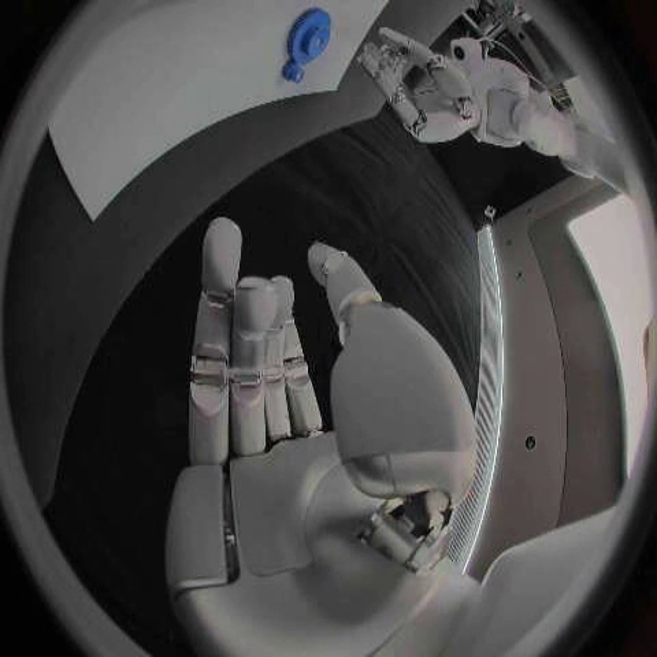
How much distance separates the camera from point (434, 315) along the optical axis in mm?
1079

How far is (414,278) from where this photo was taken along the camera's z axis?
3.368 ft

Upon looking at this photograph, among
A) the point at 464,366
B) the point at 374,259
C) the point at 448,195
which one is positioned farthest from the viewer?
the point at 448,195

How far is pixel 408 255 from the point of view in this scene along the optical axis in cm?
103.8

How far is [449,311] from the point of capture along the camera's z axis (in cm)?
120.4

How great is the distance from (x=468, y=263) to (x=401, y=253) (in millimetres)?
1419

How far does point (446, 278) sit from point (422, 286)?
17.80 inches

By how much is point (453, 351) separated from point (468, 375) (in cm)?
32.8

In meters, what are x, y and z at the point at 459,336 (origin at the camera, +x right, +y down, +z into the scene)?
(1.090, 0.053, 1.236)

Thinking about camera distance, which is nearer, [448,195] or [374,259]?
[374,259]

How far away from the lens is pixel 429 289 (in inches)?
43.12

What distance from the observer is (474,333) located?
1428mm

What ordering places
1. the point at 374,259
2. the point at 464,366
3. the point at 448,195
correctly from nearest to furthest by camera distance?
the point at 374,259, the point at 464,366, the point at 448,195

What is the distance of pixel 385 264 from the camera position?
0.91 meters

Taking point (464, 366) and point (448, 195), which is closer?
point (464, 366)

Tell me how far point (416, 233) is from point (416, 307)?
1.582 feet

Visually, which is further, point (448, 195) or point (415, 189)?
point (448, 195)

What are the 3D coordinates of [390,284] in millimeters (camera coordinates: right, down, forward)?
(352, -182, 908)

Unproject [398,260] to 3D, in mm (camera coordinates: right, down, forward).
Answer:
(436, -308, 977)

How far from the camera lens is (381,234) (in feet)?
3.08

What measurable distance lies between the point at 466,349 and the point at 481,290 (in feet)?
3.63

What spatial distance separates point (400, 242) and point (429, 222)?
583 millimetres

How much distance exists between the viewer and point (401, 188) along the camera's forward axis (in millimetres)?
1168
